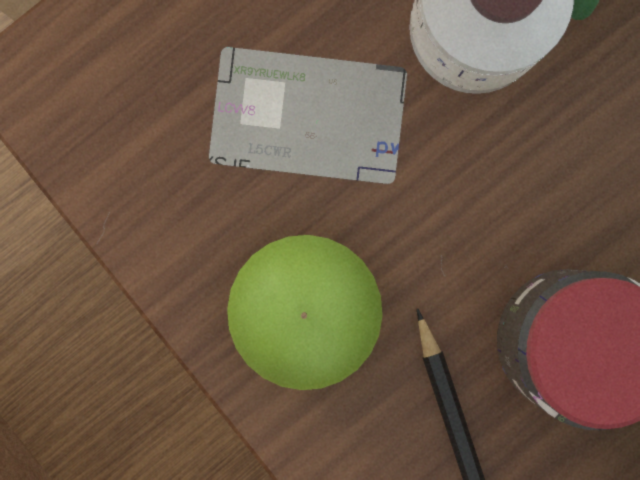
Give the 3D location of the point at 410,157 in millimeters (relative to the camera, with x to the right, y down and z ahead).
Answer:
(42, -38, 725)

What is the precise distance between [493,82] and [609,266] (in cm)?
10.9

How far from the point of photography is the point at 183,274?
724mm

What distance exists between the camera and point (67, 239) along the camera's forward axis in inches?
62.83

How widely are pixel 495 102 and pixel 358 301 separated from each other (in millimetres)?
123

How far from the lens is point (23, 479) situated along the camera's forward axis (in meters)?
1.498

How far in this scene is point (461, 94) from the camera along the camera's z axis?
725mm

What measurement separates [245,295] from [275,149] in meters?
0.084

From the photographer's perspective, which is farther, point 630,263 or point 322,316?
point 630,263

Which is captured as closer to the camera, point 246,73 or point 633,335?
point 633,335

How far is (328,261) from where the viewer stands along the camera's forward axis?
67.0cm

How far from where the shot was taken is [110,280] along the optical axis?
1.596m

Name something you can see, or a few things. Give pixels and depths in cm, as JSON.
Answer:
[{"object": "jar", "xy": [575, 346], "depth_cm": 62.1}]

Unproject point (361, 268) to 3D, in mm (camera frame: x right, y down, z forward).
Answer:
(18, 12, 680)

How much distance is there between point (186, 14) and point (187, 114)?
4.6cm

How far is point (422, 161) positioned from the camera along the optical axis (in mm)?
725

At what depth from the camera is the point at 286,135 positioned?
0.724m

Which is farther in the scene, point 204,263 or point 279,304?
point 204,263
